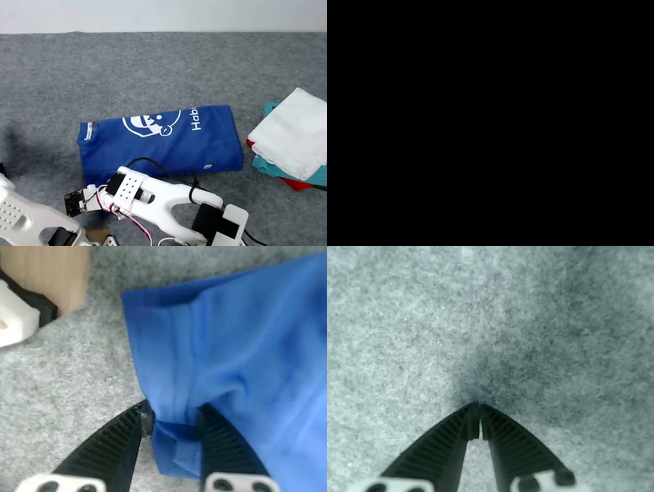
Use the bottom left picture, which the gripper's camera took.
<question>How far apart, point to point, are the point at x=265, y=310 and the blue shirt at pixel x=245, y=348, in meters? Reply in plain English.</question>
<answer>distance from the point at x=265, y=310 to the blue shirt at pixel x=245, y=348 is roughly 0.017 m</answer>
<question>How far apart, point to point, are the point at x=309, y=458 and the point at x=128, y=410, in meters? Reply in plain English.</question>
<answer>distance from the point at x=309, y=458 to the point at x=128, y=410 is roughly 0.100 m</answer>
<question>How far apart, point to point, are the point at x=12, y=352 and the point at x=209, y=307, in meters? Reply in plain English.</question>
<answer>distance from the point at x=12, y=352 to the point at x=209, y=307 is roughly 0.087 m</answer>
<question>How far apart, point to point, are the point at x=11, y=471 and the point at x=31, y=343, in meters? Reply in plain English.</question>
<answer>distance from the point at x=11, y=471 to the point at x=31, y=343 is roughly 0.090 m</answer>
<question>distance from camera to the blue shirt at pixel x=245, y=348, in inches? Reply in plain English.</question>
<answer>The camera is separated from the blue shirt at pixel x=245, y=348 by 3.8 in.</answer>
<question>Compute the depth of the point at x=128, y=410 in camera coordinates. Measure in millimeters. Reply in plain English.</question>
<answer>The depth of the point at x=128, y=410 is 114 mm.</answer>
